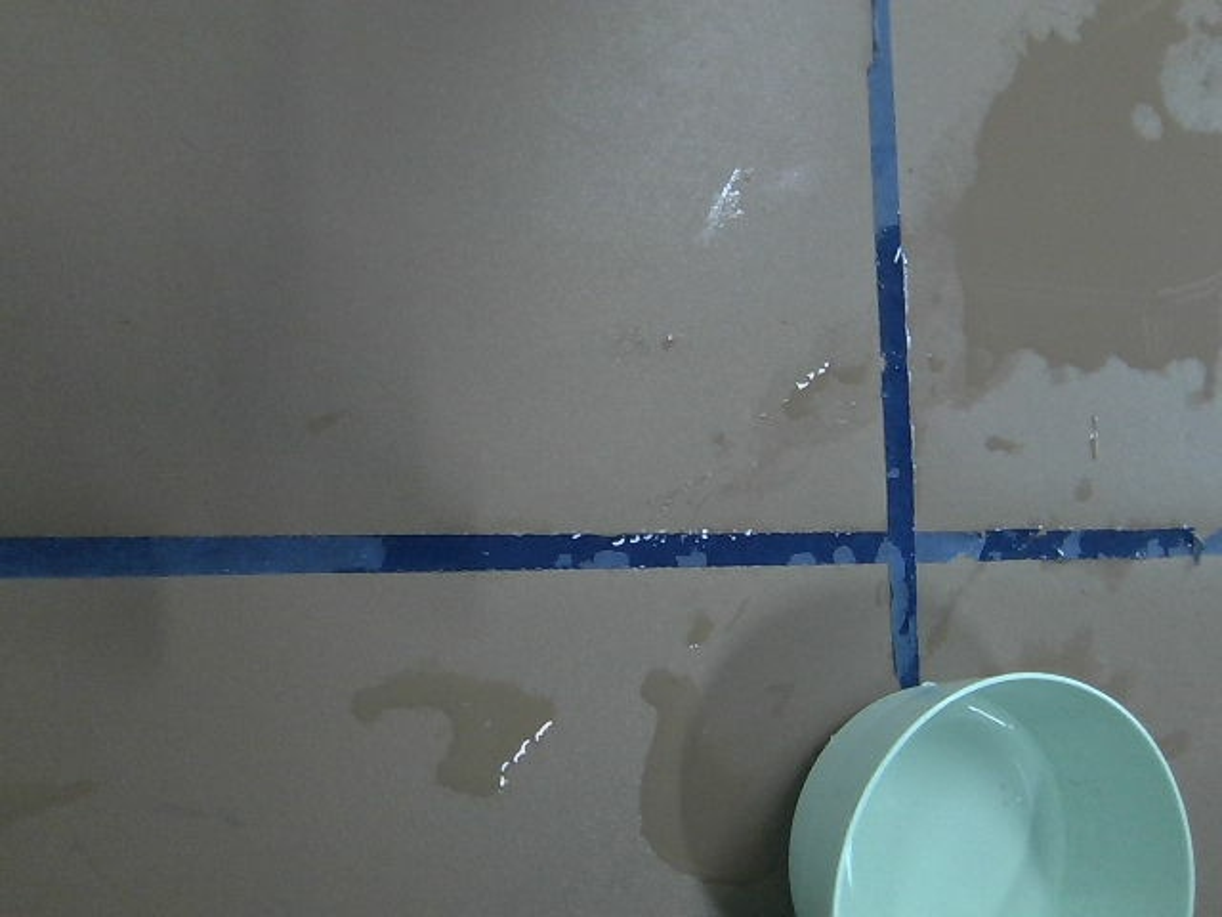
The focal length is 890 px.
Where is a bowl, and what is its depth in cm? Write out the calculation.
Position in the image: (1007, 793)
Edge pixels: (800, 794), (1179, 794)
Apparent size = 1179 - 800 = 379 px
True size ~ 10.9 cm
Distance from the camera = focal length * true size / apparent size = 890 * 10.9 / 379 = 25.6 cm
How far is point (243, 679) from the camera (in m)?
0.22
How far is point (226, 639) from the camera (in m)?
0.22
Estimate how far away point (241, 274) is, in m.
0.23
